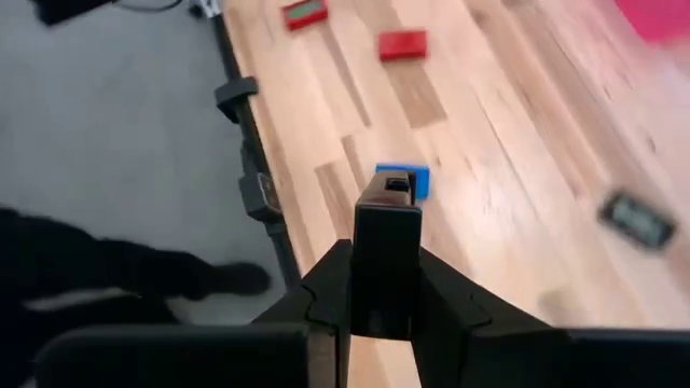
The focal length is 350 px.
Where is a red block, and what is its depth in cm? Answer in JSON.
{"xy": [401, 43], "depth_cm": 45.1}
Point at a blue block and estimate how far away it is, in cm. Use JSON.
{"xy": [421, 172], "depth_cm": 40.3}
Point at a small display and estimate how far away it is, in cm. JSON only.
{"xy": [626, 215], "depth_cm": 36.2}
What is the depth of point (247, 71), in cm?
49.4
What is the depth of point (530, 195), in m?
0.394
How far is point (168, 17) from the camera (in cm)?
60.4
